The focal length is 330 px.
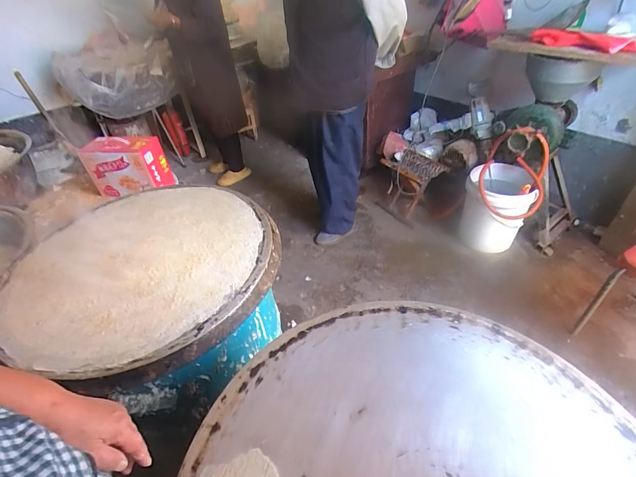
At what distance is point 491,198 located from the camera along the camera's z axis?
1.527 m

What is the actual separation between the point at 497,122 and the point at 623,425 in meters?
1.487

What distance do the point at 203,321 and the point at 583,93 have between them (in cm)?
185.6

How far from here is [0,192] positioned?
126.3cm

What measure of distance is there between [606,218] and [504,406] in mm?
1755

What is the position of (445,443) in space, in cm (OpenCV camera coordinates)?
(17.1, 27.3, 44.7)

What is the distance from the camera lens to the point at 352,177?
167.7 cm

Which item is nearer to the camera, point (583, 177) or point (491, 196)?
point (491, 196)

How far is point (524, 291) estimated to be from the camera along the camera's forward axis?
4.970 feet

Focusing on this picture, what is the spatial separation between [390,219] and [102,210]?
148.5 cm

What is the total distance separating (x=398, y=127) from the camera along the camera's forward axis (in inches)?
86.39

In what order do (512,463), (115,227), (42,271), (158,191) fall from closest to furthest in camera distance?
(512,463)
(42,271)
(115,227)
(158,191)

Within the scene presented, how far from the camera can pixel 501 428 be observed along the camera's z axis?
1.515 feet

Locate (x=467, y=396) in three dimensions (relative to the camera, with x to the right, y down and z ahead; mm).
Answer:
(222, 234, 496)

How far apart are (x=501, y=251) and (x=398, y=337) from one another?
54.70 inches

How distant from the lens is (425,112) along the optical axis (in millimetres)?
1987

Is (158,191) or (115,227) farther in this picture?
(158,191)

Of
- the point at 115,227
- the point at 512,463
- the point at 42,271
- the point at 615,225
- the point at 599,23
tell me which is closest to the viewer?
the point at 512,463

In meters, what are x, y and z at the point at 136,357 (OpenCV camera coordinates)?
(-0.330, 0.216, 0.608)

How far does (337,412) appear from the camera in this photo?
1.593 feet

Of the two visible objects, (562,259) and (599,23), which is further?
(562,259)

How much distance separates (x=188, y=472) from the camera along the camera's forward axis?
44.7cm

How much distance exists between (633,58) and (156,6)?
7.900 ft
